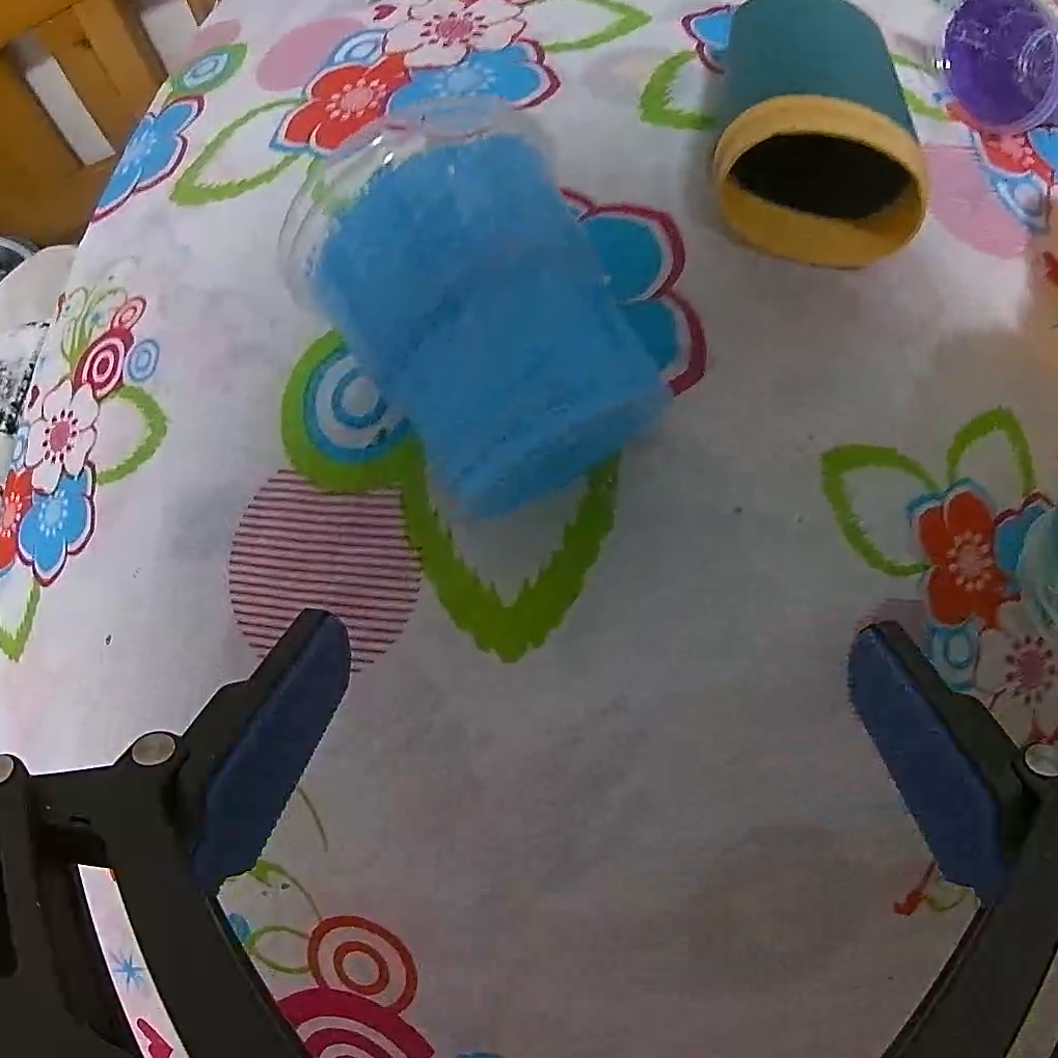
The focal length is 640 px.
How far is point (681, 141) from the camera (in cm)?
22.1
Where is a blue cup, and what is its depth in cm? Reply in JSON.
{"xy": [441, 245], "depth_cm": 12.3}
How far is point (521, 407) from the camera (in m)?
0.122
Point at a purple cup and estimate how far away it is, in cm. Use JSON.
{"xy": [1018, 72], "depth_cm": 21.1}
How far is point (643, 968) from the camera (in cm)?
11.5
